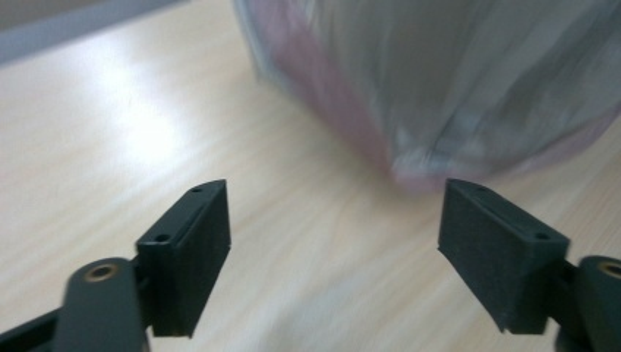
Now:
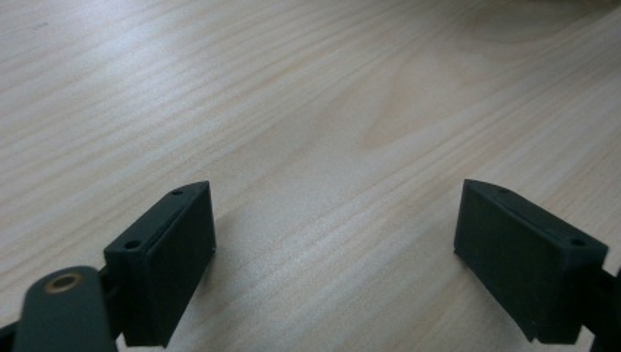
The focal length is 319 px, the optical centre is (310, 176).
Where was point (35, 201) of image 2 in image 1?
out of view
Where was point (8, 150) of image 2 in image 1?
[19, 311]
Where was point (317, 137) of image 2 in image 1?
[272, 278]
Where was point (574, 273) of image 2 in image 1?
on the gripper
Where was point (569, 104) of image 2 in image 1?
hidden
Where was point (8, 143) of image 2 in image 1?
[20, 303]
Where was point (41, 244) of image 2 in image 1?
out of view
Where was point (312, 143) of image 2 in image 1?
[268, 284]
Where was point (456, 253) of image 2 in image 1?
on the gripper
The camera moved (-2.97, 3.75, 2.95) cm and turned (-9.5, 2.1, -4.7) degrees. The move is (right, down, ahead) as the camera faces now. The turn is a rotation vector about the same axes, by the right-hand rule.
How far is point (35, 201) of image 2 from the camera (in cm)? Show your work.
Match in image 1: out of view, so can't triangulate
Depth by eye: about 11.4 cm
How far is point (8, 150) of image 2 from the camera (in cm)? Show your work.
Match in image 1: (19, 311)
Lens distortion: small
With the camera's turn undone = (19, 311) rotated by (9.5, -2.1, 4.7) degrees = (4, 232)
Disparity in y = 232 - 150 = 82 px
Pixels from centre = 232 - 176 = 56 px
Depth = (focal length * move down - pixels from centre * move ahead) / disparity = (319 * 3.75 - 56 * 2.95) / 82 = (1196.25 - 165.2) / 82 = 1031.05 / 82 = 12.6 cm
